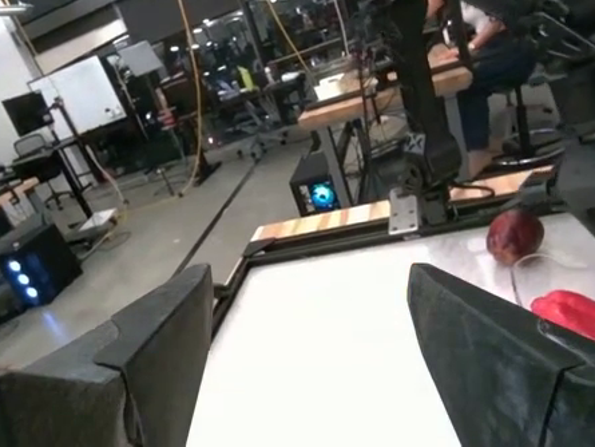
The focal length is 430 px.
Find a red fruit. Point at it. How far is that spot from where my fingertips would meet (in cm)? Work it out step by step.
Where the fingertips would meet: pixel (310, 286), depth: about 11.0 cm
Red fruit: pixel (516, 232), depth: about 58.7 cm
Forward = object depth - fingertip depth = 58.7 - 11.0 = 47.7 cm
Right of the fingertips: about 32.6 cm
Down from the fingertips: about 1.0 cm
Total distance = sqrt(forward^2 + right^2 + down^2) = sqrt(47.7^2 + 32.6^2 + 1.0^2) = 57.8 cm
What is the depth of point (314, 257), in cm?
81.5
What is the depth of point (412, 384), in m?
0.487
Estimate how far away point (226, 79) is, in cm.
448.7
